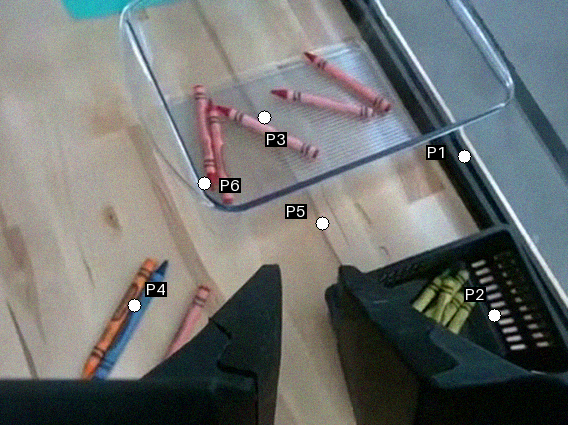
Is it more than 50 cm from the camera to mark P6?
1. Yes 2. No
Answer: 2. No
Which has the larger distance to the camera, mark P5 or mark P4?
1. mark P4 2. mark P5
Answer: 2. mark P5
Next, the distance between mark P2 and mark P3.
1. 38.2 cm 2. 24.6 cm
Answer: 2. 24.6 cm
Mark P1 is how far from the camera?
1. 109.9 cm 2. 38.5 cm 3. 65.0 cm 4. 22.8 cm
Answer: 2. 38.5 cm
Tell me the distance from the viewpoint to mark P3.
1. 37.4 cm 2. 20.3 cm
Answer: 1. 37.4 cm
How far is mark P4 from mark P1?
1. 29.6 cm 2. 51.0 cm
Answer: 1. 29.6 cm
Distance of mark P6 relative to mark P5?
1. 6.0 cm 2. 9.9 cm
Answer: 2. 9.9 cm
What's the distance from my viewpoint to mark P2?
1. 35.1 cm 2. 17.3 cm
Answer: 1. 35.1 cm
